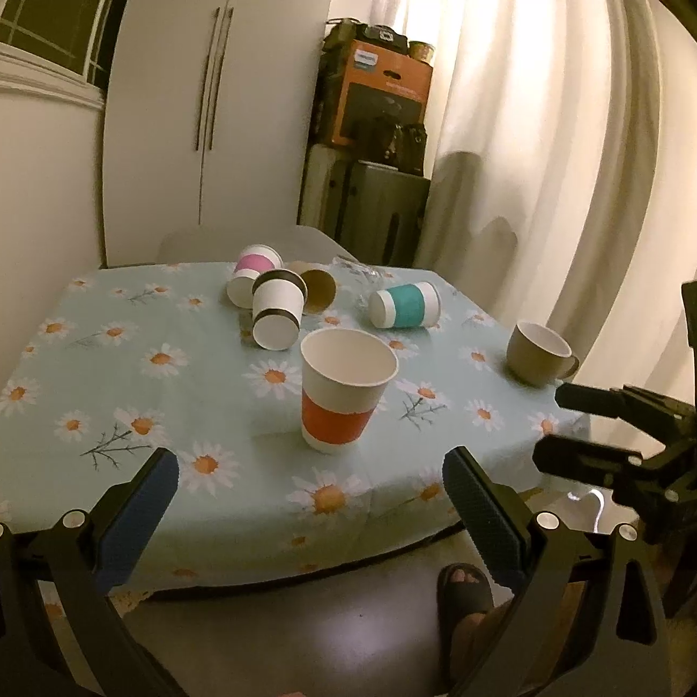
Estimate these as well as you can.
<question>From this camera angle, which side of the beige mug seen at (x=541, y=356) should you search to find the red-banded cup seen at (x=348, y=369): right or left?</question>
<answer>left</answer>
<question>Suppose the lens is sharp at the distance of the red-banded cup. Is the beige mug blurry from being in front of the focus or behind the focus?</question>
<answer>behind the focus</answer>
<question>If a radar at the camera scanned the scene, which of the red-banded cup or the beige mug would give the shorter echo delay?</question>
<answer>the red-banded cup</answer>
<question>If the photo were rotated a quarter turn clockwise, would the beige mug end up nearer the bottom or top?</question>
<answer>bottom</answer>
<question>If the photo were mistakenly rotated 180 degrees and then flipped top-to-bottom, which side of centre would the daisy-print cloth seen at (x=142, y=359) be on, right or left?</question>
<answer>right</answer>
